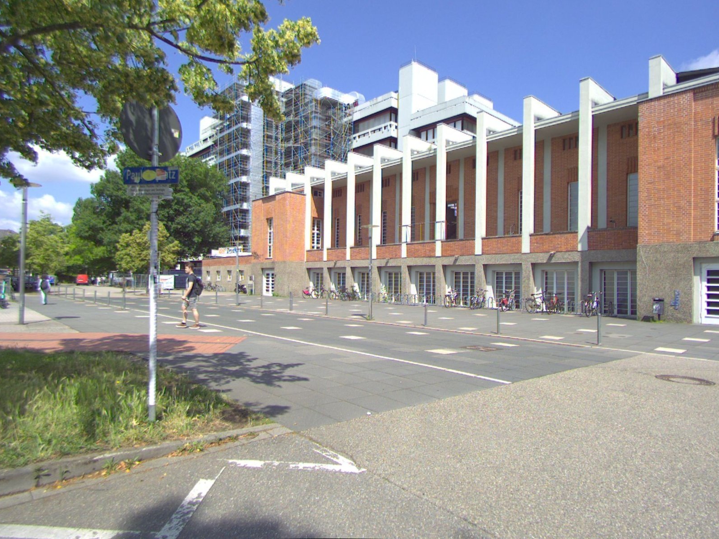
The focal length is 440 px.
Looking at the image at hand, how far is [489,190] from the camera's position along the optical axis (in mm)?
29627

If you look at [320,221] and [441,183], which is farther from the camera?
[320,221]

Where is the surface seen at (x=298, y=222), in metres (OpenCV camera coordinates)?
(-5.55, -4.13, 39.71)

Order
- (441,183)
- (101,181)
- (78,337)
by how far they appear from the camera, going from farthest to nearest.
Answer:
(101,181)
(441,183)
(78,337)

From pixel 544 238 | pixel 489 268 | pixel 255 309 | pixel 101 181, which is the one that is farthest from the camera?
pixel 101 181

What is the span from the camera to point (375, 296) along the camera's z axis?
31.9 meters

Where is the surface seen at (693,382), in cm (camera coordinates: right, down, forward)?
(519, 169, 718)

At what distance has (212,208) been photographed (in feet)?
207

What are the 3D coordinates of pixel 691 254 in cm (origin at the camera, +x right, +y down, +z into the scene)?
(1314, -59, 1835)

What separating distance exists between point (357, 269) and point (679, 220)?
71.5ft

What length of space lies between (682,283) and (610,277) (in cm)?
451

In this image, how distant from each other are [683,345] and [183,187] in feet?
199

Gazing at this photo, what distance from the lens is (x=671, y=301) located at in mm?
18536

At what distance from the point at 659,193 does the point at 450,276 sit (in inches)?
503

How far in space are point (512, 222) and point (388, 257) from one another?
8.79 metres

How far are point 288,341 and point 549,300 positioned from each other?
653 inches

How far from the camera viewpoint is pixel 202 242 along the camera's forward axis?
6291cm

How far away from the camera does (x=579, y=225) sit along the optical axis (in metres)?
23.1

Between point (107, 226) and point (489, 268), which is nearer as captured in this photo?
point (489, 268)

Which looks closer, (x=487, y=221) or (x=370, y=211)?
(x=487, y=221)

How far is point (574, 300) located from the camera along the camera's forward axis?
2352 centimetres

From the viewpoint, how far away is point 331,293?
34238mm

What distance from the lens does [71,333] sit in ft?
32.7
